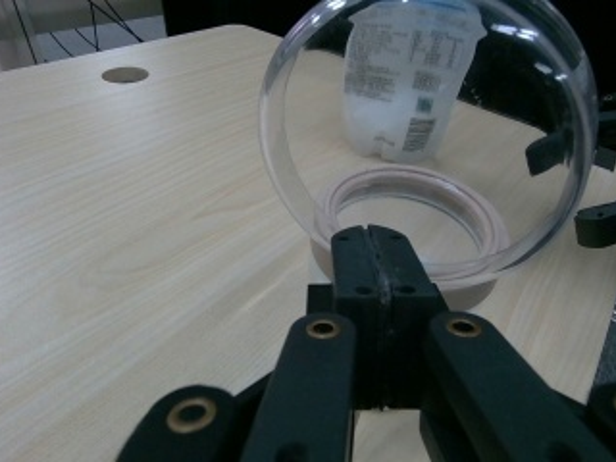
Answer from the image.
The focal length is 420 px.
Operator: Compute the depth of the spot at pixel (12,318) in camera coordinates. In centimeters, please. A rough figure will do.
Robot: That's 23 cm.
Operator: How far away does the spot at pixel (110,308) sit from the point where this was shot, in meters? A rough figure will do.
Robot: The spot at pixel (110,308) sits about 0.24 m away.
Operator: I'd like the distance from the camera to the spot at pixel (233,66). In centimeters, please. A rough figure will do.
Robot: The depth is 55 cm.
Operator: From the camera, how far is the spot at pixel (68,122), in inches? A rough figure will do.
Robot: Roughly 15 in from the viewpoint.
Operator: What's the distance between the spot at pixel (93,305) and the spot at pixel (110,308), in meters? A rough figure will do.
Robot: 0.01 m
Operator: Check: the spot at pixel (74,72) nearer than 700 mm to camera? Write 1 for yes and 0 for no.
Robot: 1
